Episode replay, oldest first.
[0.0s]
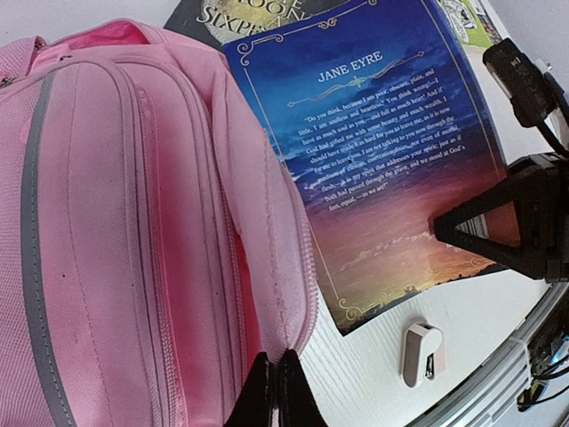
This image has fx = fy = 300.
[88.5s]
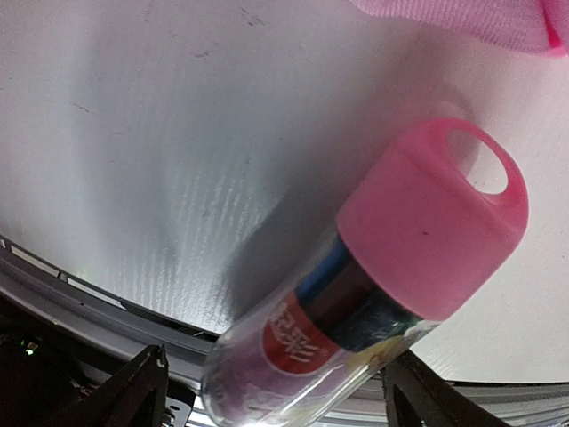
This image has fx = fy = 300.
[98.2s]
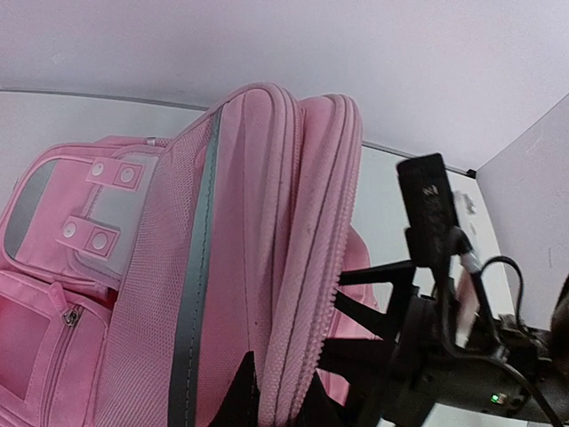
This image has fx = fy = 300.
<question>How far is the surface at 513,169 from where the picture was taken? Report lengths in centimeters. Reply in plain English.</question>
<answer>In camera coordinates, the surface at 513,169 has a depth of 59.9 centimetres.</answer>
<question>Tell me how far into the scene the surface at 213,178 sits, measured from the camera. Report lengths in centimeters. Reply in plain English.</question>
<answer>In this image, the depth of the surface at 213,178 is roughly 14.2 centimetres.</answer>
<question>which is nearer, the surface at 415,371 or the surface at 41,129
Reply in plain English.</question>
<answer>In this photo, of the surface at 415,371 and the surface at 41,129, the one closer to the camera is the surface at 415,371.</answer>
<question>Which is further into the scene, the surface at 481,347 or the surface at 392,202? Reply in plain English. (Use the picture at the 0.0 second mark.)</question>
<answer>Seen from the camera, of the surface at 481,347 and the surface at 392,202 the further one is the surface at 481,347.</answer>
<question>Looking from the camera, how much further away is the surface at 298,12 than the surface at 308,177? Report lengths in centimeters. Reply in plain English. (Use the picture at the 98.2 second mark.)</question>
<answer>With the surface at 308,177 set to zero depth, the surface at 298,12 sits at 25.2 centimetres.</answer>
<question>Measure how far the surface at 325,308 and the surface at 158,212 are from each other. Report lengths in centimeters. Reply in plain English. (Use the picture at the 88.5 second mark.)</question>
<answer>As the crow flies, the surface at 325,308 to the surface at 158,212 is 6.9 centimetres.</answer>
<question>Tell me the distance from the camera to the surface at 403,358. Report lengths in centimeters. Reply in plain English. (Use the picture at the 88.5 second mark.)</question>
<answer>Relative to the camera, the surface at 403,358 sits at a depth of 7.7 centimetres.</answer>
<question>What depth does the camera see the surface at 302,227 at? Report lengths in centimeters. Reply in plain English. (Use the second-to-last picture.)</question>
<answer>The surface at 302,227 lies at roughly 10.3 centimetres from the camera.</answer>
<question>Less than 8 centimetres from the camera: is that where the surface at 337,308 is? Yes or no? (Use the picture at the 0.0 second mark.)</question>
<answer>No</answer>
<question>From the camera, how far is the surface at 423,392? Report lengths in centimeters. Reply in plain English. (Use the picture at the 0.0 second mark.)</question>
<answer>The depth of the surface at 423,392 is 26.5 centimetres.</answer>
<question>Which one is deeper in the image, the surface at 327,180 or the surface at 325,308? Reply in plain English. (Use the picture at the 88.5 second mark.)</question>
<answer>Between the surface at 327,180 and the surface at 325,308, the one that lies farther from the camera is the surface at 327,180.</answer>
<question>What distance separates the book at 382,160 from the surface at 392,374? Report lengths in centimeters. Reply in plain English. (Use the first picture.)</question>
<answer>The segment joining the book at 382,160 and the surface at 392,374 has a length of 22.0 centimetres.</answer>
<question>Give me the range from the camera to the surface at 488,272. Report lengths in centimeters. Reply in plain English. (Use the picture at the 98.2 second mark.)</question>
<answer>As far as I can tell, the surface at 488,272 is 53.4 centimetres from the camera.</answer>
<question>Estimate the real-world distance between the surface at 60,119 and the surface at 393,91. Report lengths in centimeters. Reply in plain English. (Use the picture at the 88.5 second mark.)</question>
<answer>The surface at 60,119 and the surface at 393,91 are 11.4 centimetres apart.</answer>
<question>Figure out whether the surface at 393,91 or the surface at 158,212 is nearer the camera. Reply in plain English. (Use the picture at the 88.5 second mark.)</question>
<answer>In the comparison between the surface at 158,212 and the surface at 393,91, the closer to the camera is the surface at 393,91.</answer>
